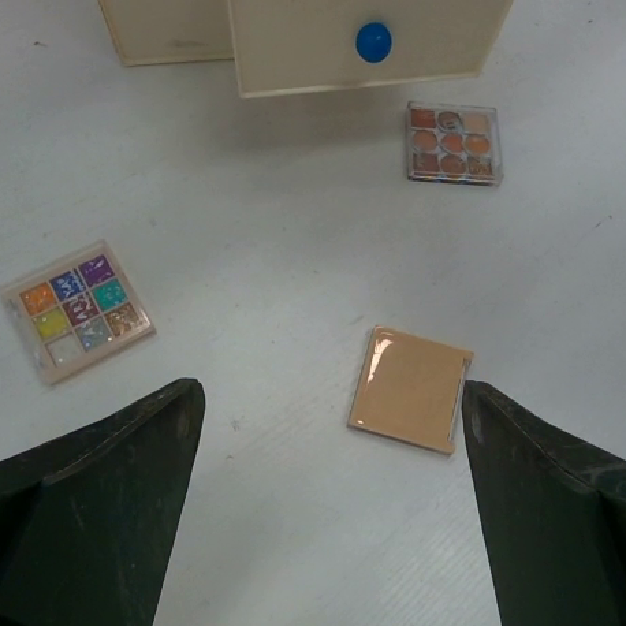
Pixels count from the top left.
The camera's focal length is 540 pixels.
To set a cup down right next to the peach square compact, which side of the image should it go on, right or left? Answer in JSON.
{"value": "right"}
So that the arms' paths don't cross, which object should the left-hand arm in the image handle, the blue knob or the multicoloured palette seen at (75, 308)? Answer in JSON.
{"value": "the multicoloured palette"}
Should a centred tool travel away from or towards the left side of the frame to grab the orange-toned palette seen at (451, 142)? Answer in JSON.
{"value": "away from"}
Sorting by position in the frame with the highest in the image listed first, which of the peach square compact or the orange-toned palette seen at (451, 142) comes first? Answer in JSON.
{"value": "the orange-toned palette"}
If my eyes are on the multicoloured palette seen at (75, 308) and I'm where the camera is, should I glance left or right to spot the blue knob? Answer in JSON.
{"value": "right"}
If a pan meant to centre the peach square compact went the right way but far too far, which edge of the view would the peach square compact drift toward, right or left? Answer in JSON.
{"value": "left"}
